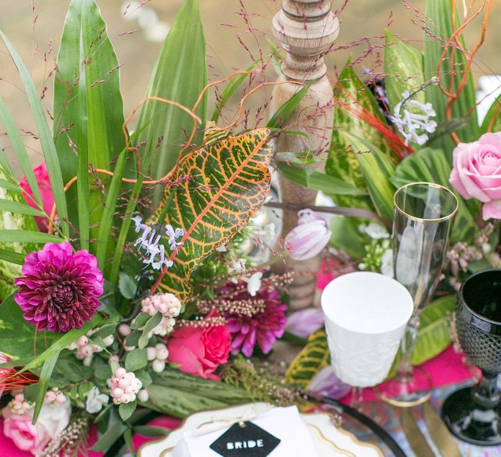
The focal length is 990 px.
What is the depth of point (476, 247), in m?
1.015
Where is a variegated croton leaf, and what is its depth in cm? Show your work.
Position in the image: (213, 200)
Endpoints: (162, 289), (259, 128)
Size in pixels = √((259 - 162)² + (289 - 128)²) = 188 px
Real size ≈ 16.3 cm
Distance = focal length · real size / size in pixels = 990 · 16.3 / 188 = 85.8 cm
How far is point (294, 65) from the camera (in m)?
0.908
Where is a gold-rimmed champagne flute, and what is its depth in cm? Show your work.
Position in the image: (417, 274)
Endpoints: (404, 405), (427, 182)
Size in pixels = √((427 - 404)² + (405 - 182)²) = 224 px
Real size ≈ 21.1 cm
Distance = focal length · real size / size in pixels = 990 · 21.1 / 224 = 93.3 cm
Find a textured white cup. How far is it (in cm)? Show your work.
Position in the image: (365, 325)
Endpoints: (359, 386), (369, 273)
Size in pixels = √((369 - 359)² + (386 - 273)²) = 113 px
Real size ≈ 10.8 cm
Distance = focal length · real size / size in pixels = 990 · 10.8 / 113 = 94.6 cm
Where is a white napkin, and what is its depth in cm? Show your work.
Position in the image: (265, 420)
Endpoints: (177, 444), (308, 431)
Size in pixels = √((308 - 177)² + (444 - 431)²) = 132 px
Real size ≈ 11.9 cm
Distance = focal length · real size / size in pixels = 990 · 11.9 / 132 = 89.2 cm
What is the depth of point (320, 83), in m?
0.916
